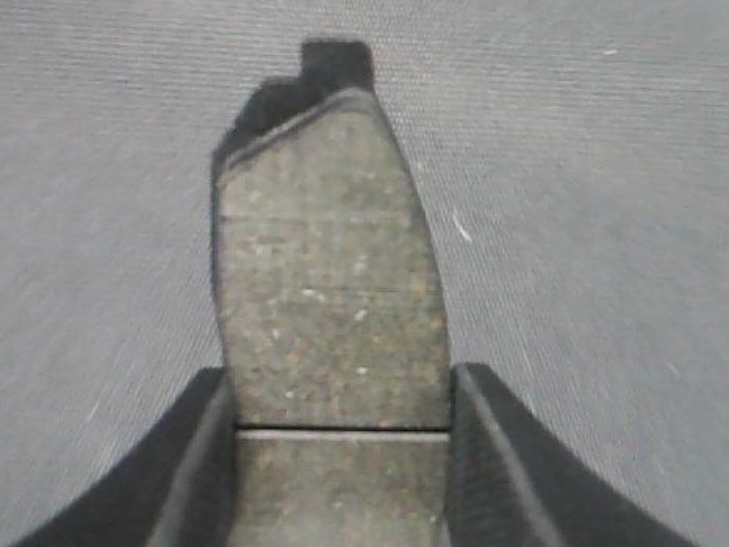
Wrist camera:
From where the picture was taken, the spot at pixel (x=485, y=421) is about 101 millimeters away.
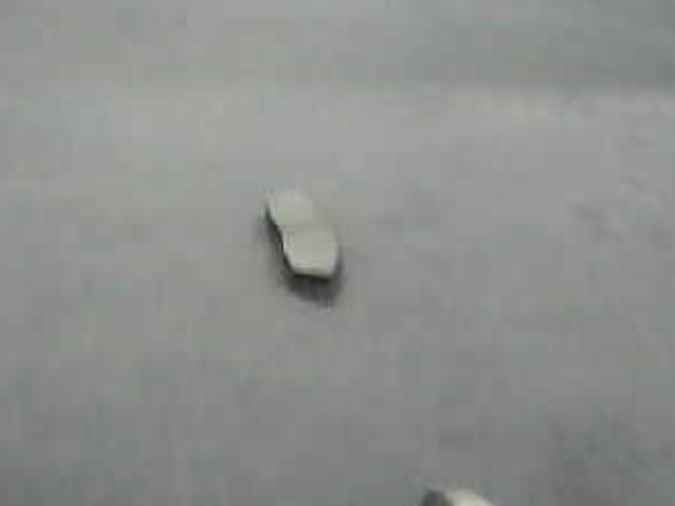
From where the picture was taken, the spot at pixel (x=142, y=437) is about 523 millimeters away.
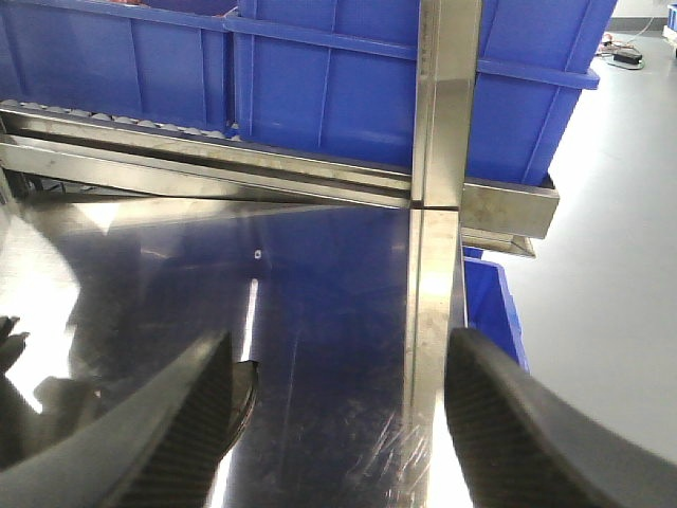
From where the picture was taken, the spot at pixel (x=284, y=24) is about 659 millimeters away.
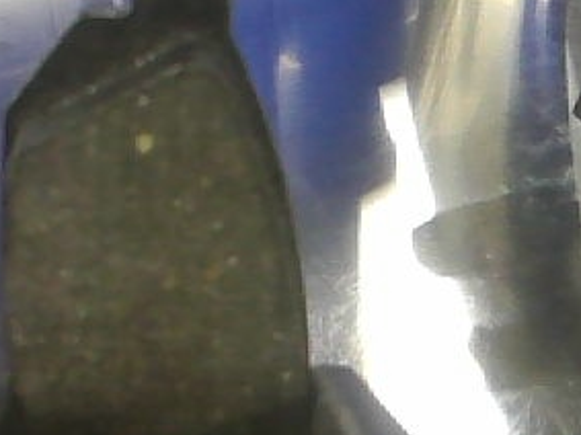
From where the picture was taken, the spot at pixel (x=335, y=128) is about 509 millimeters away.
